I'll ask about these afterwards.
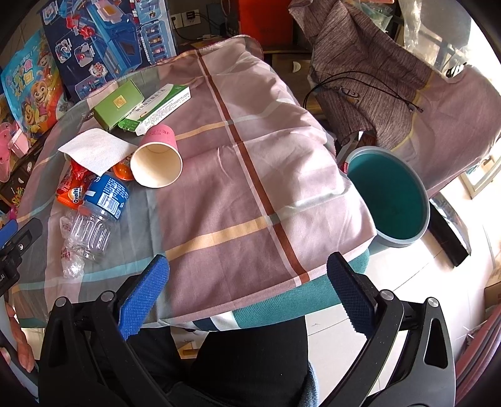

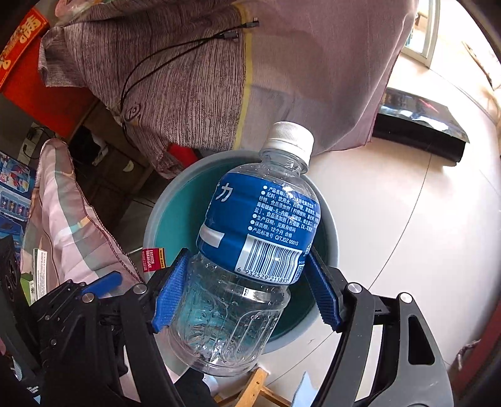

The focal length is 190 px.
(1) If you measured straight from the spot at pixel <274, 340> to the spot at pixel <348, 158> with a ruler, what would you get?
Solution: 0.643 meters.
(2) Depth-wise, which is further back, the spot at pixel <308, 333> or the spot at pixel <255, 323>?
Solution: The spot at pixel <308, 333>.
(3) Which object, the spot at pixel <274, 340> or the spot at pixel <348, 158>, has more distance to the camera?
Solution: The spot at pixel <348, 158>.
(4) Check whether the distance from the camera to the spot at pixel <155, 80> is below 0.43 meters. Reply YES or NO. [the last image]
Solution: YES.
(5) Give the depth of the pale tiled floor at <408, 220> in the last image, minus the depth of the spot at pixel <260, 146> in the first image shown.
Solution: 0.210 meters.
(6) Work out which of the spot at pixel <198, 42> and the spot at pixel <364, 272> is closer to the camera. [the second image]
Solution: The spot at pixel <198, 42>.
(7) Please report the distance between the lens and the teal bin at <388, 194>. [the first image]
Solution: 0.418 meters.
